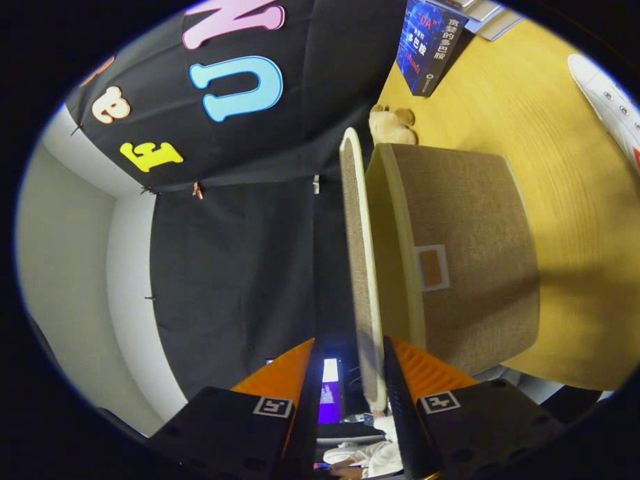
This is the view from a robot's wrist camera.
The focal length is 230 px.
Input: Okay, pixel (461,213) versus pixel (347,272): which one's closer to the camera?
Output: Pixel (461,213).
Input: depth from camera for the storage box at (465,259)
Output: 6.9in.
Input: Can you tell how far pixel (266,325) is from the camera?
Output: 43.8in.
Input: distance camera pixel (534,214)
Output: 6.9in.
